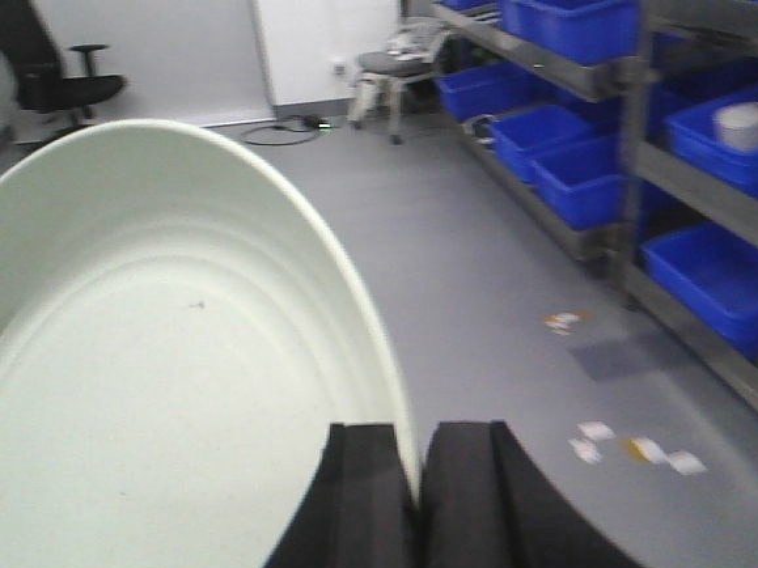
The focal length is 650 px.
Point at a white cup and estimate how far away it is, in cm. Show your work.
Location: (746, 124)
Edge pixels: (745, 102), (745, 151)
Size in the image = 151 - 102 = 49 px
Actual size ≈ 12.6 cm
Distance = focal length × actual size / size in the image = 650 × 12.6 / 49 = 167.1 cm
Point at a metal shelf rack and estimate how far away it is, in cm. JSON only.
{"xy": [733, 211], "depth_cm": 152.2}
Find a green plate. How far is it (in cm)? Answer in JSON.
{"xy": [159, 394], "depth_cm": 18.3}
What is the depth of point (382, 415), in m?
0.138
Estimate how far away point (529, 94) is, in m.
3.101
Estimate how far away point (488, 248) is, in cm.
239.0
